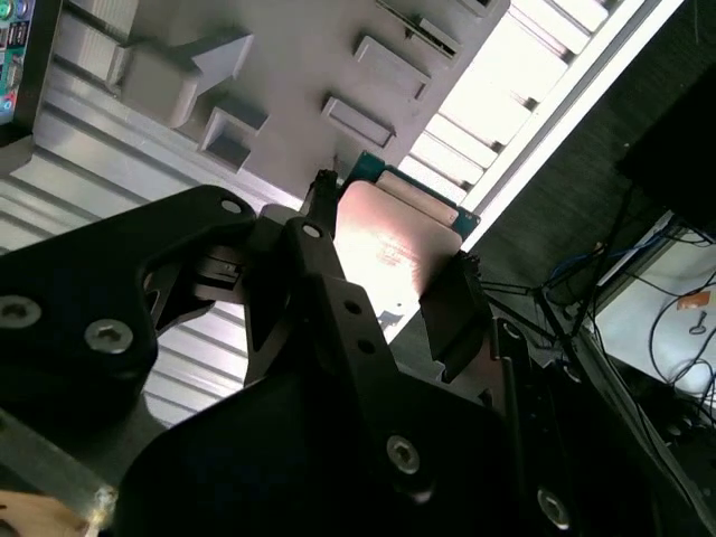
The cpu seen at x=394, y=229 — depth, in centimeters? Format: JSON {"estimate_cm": 14.0}
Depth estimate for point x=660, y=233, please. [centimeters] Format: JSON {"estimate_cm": 104.0}
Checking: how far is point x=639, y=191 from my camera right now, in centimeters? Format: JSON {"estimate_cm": 125.3}
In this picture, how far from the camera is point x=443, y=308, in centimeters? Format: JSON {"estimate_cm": 14.1}
